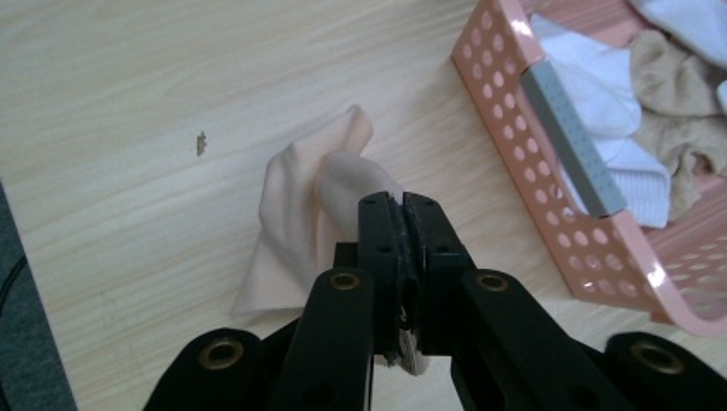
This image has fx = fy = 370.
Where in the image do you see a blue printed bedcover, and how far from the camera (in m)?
Not in frame

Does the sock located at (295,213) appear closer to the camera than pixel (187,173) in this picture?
Yes

